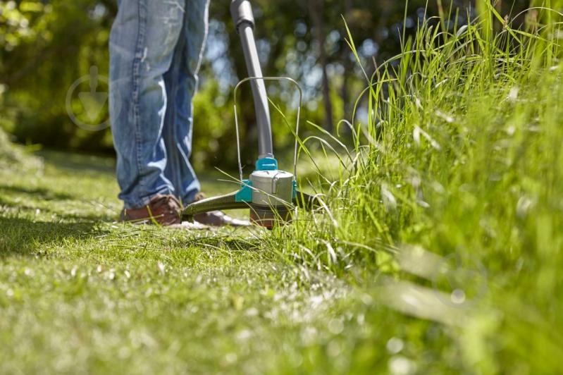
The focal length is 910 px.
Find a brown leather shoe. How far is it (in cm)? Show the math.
Pixel: (156, 211)
Edge pixels: (120, 216), (181, 208)
Span in the image = √((181 - 120)² + (216 - 208)²) = 62 px
Actual span ≈ 14.5 cm
Distance = focal length × actual span / span in the image = 910 × 14.5 / 62 = 212.8 cm
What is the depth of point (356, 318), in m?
1.400
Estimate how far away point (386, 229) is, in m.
1.544
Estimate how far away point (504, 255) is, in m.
1.400
